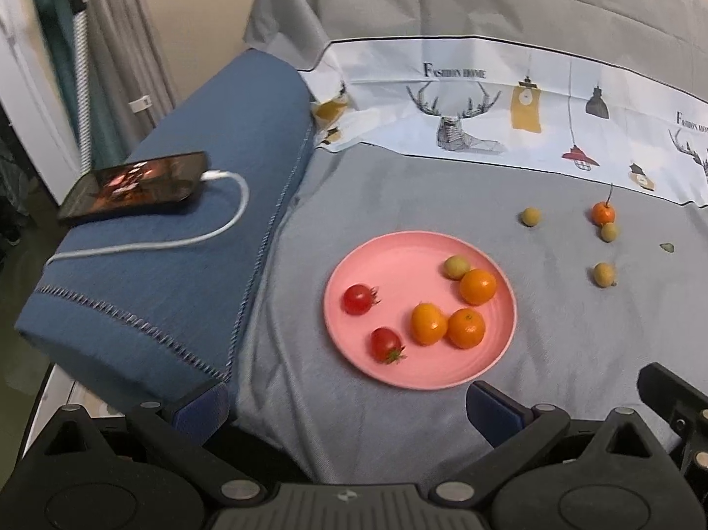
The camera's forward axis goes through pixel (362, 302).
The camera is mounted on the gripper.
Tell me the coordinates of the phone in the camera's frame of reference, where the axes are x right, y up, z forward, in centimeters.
(-16.9, 9.9, 28.7)
